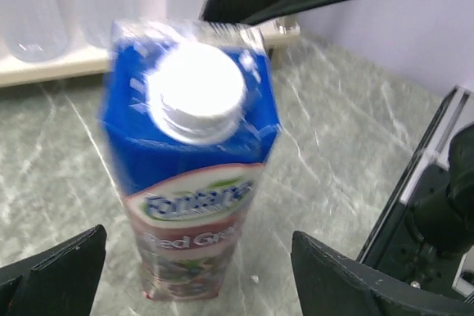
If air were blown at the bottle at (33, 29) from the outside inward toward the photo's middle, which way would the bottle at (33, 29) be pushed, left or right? right
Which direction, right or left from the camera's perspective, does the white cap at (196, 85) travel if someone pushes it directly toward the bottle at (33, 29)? left
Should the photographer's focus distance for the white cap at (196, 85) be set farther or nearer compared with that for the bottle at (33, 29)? nearer
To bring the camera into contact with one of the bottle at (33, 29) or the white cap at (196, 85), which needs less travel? the white cap
